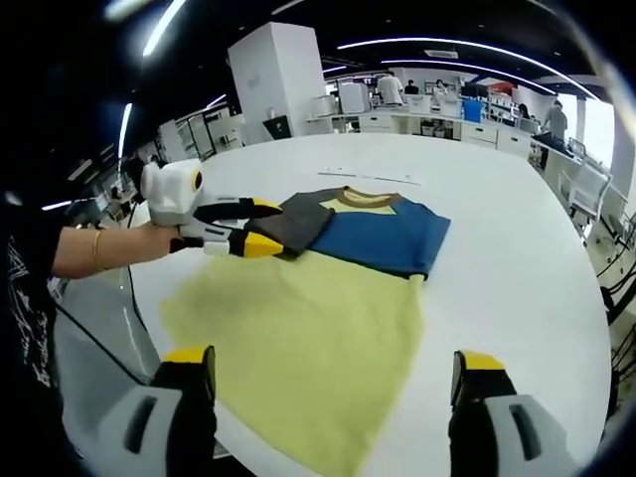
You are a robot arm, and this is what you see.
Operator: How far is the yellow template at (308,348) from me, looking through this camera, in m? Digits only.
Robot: 0.201
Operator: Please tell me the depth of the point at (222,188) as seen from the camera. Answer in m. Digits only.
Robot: 0.689
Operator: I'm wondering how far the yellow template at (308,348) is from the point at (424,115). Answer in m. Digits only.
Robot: 2.355
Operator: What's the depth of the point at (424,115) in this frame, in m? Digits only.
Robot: 1.669
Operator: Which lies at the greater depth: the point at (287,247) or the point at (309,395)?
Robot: point at (287,247)
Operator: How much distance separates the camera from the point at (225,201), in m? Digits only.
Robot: 0.267
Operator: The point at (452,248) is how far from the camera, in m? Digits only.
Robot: 0.269
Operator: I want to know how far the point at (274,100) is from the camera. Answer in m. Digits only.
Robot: 2.317
